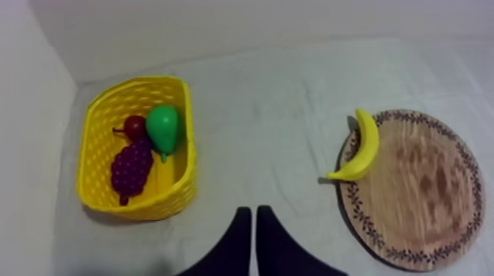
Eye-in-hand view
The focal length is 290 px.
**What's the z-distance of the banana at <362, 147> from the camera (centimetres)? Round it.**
47 cm

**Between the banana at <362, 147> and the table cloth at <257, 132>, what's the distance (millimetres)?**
196 mm

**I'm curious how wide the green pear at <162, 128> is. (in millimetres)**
59 mm

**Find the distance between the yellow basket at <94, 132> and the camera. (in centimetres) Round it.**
45 cm

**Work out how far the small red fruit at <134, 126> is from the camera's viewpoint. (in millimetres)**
493 mm

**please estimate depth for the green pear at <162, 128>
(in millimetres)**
475 mm

